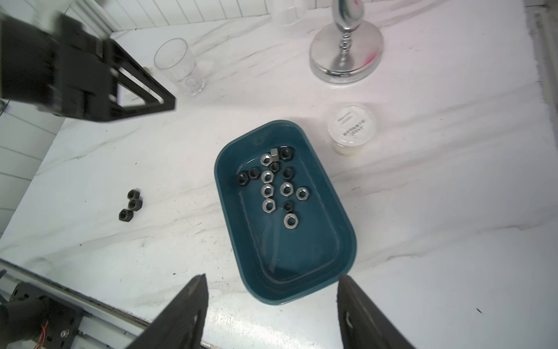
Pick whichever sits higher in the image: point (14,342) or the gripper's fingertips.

the gripper's fingertips

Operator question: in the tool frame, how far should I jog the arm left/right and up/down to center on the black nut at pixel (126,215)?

left 12.0 inches; down 6.4 inches

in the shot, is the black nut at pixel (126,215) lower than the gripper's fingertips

no

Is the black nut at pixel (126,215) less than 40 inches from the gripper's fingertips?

yes

